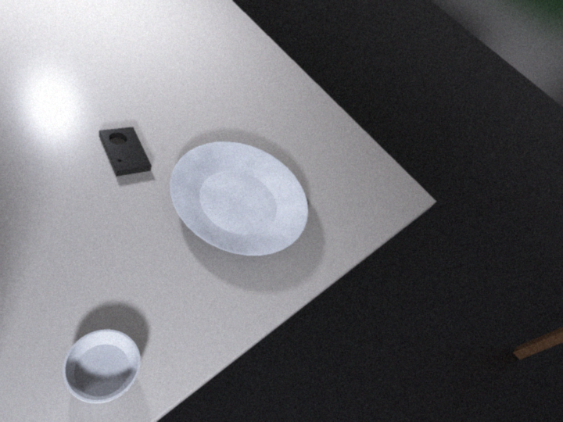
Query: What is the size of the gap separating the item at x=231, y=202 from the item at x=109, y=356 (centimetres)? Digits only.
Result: 16.9
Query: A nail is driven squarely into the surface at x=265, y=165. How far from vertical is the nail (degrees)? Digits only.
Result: 27
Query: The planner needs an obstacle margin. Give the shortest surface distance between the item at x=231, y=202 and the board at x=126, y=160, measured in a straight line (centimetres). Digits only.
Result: 3.7
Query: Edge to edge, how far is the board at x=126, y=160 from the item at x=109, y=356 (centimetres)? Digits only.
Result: 25.4
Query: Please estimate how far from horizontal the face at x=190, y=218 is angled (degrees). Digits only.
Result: 27
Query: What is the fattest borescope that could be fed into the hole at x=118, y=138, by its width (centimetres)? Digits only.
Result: 2.8
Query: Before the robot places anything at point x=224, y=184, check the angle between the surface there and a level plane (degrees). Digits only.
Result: 0
